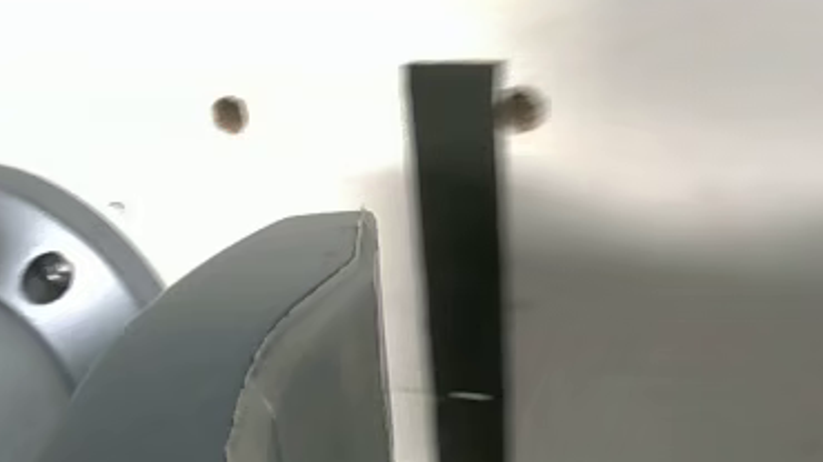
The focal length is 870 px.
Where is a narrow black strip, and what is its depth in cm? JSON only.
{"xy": [450, 94], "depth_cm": 17.7}
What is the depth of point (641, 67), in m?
0.16
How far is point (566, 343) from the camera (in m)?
0.20
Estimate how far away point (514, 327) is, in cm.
20.0
